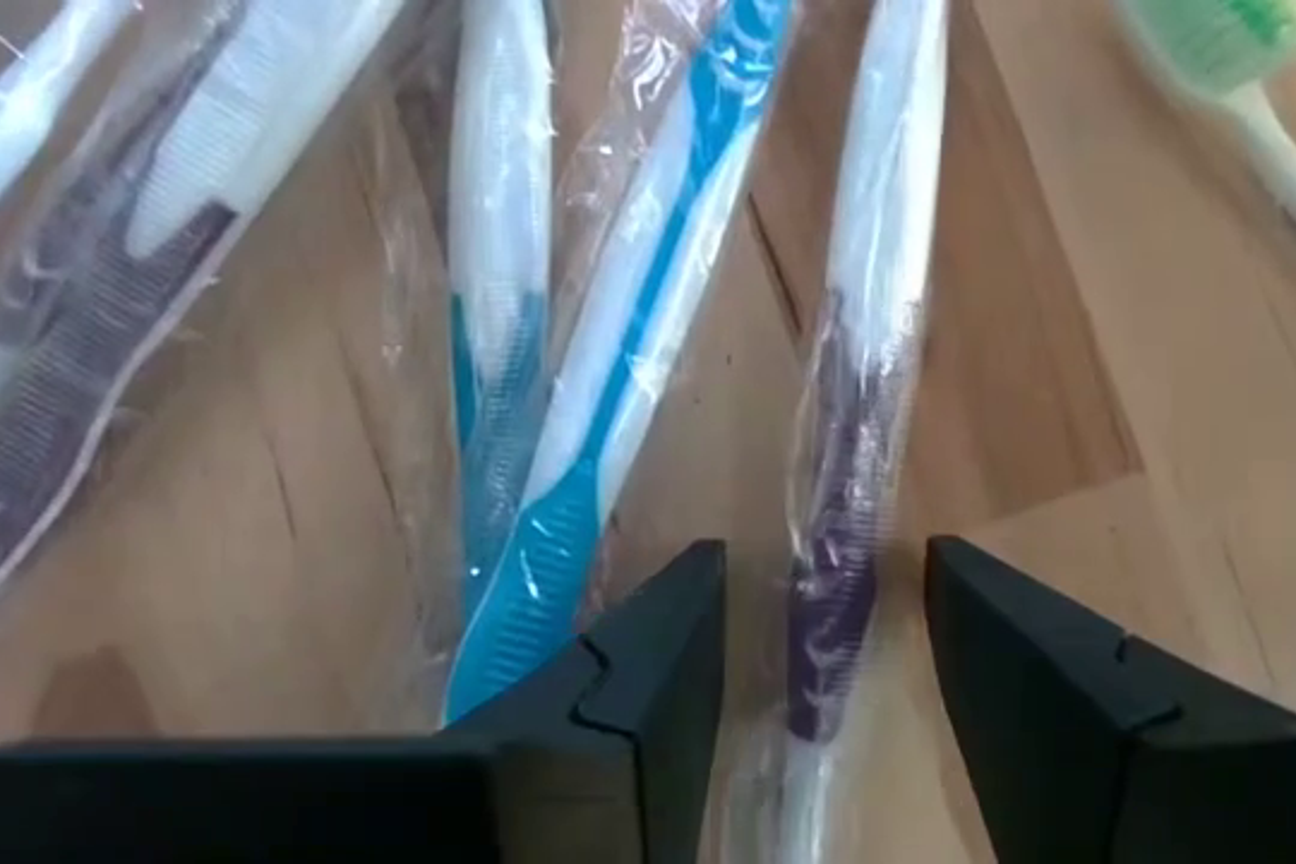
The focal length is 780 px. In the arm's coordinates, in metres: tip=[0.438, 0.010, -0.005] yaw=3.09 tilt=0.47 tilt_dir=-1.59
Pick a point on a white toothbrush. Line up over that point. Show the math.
White toothbrush: at (142, 226)
Spot straight below the gripper: (838, 563)
Gap right in the image ≈ -0.090 m
Gap up in the image ≈ 0.043 m
Image right, in the arm's axes = (cos(yaw), sin(yaw)) = (cos(3.09), sin(3.09)) = (-0.999, 0.052)
Image up, in the arm's axes = (-sin(yaw), cos(yaw)) = (-0.052, -0.999)
Move = gap right · image right + gap up · image up = -0.090 · (-0.999, 0.052) + 0.043 · (-0.052, -0.999) = (0.088, -0.048) m
Target = tip + move = (0.438, 0.010) + (0.088, -0.048) = (0.526, -0.038) m
Length of the move = √(0.088² + (-0.048)²) = 0.100 m
Lined up before the move (within 0.02 m)? 0.100 ≥ 0.02, so no
